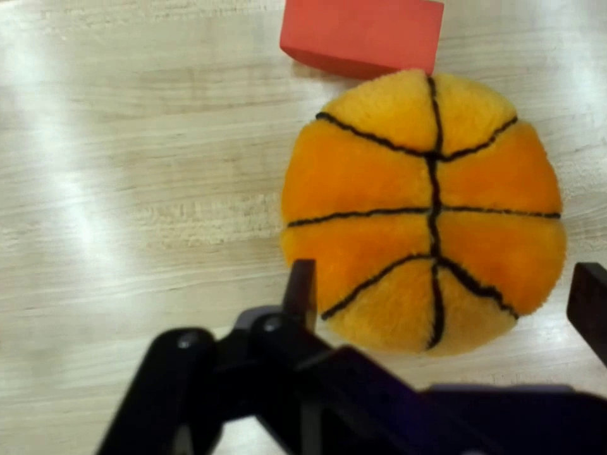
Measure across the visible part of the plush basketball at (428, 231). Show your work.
True span ≈ 12.6 cm
Edges: (356, 86), (485, 344)
Span in the image = √((485 − 356)² + (344 − 86)²) = 288 px
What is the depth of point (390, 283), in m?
0.186
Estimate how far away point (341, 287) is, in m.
0.195
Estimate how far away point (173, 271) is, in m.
0.289
